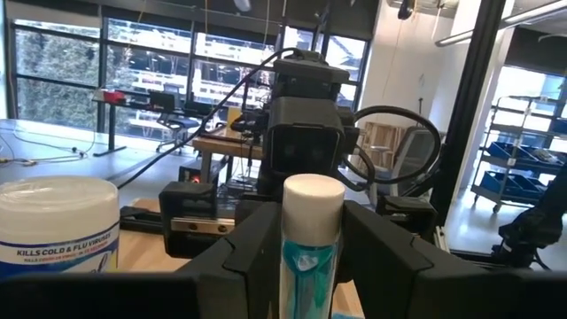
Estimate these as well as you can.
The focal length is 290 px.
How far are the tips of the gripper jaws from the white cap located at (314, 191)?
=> 1.3 cm
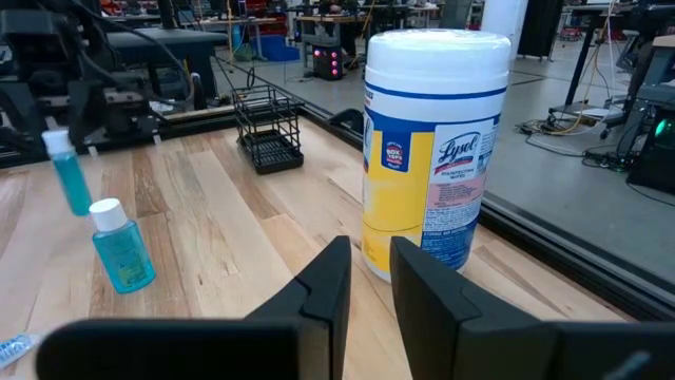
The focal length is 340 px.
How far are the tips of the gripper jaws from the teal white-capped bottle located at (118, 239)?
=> 27.3 cm
